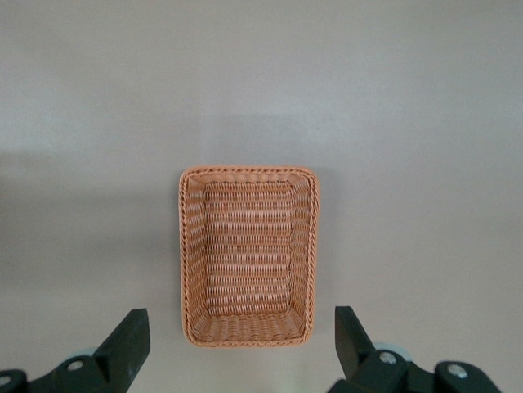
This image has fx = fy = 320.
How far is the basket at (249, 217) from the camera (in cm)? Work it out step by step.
Physical size ≈ 33.4 cm
Edge pixels: (248, 166), (248, 345)
Size in pixels = 345 - 166 = 179 px
Distance from the camera = focal length * physical size / size in pixels = 320 * 33.4 / 179 = 59.7 cm
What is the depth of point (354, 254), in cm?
62.9
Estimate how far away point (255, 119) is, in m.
0.588
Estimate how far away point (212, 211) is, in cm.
60.5
